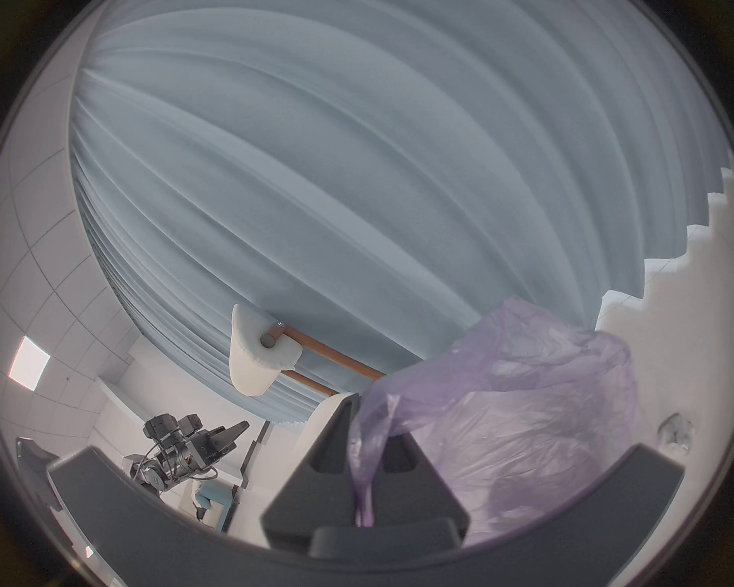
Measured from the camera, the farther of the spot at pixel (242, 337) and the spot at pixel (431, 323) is the spot at pixel (431, 323).
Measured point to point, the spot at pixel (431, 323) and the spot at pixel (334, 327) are 27.4 centimetres apart.
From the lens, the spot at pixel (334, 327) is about 57.5 centimetres away.
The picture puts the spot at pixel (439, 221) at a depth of 31.9 centimetres.
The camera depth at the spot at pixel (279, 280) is 53.1 centimetres.
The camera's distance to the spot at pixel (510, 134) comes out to 16.5 centimetres.
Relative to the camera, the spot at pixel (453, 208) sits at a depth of 31.9 centimetres.
